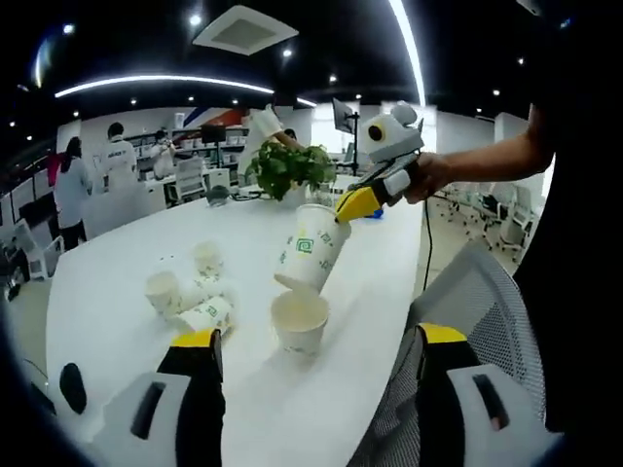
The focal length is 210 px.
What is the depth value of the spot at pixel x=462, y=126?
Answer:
3.916 meters.
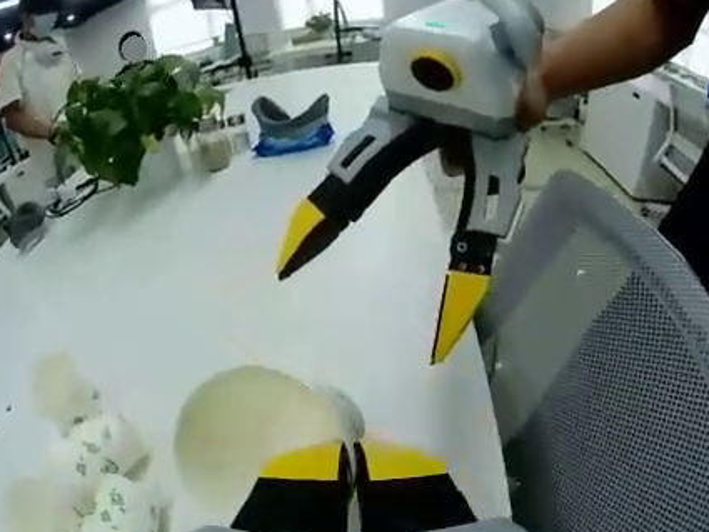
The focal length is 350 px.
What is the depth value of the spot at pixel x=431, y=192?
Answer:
0.551 meters.
